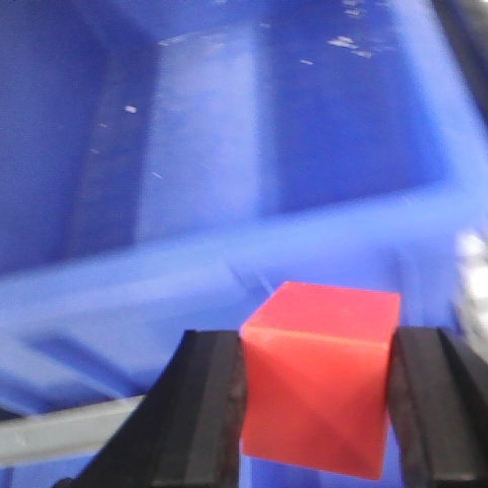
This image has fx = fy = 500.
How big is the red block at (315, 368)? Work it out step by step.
Real span ≈ 4.5 cm
Edge pixels: (305, 466), (324, 286)
Span in pixels = √((324 - 305)² + (466 - 286)²) = 181 px
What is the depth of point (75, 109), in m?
0.522
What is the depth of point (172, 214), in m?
0.455
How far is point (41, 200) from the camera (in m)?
0.439
